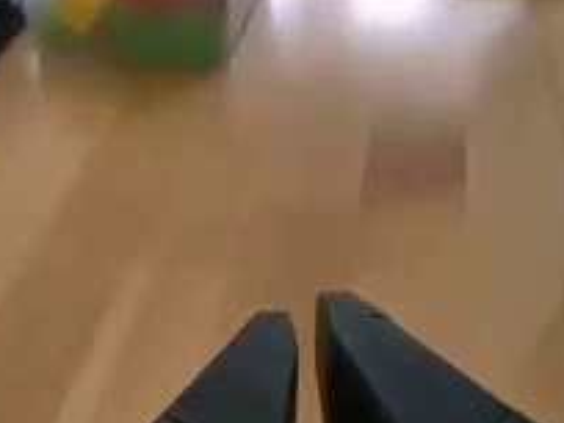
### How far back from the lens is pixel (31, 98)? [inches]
20.3 inches

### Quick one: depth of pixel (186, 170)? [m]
0.450 metres

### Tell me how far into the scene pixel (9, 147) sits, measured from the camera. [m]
0.470 metres

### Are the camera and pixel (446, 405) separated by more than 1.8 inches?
yes

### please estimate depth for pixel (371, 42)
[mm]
563 millimetres

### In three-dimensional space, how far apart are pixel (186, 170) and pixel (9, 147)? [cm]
10.1 centimetres

